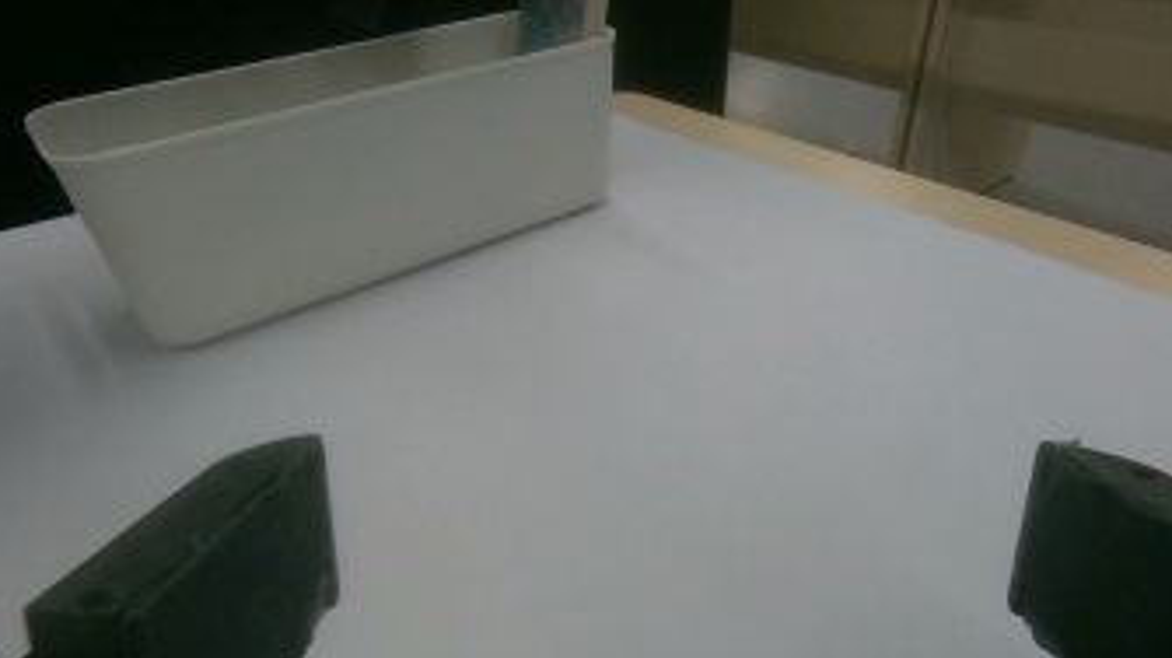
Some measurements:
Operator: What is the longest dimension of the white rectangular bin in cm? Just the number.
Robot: 25.7
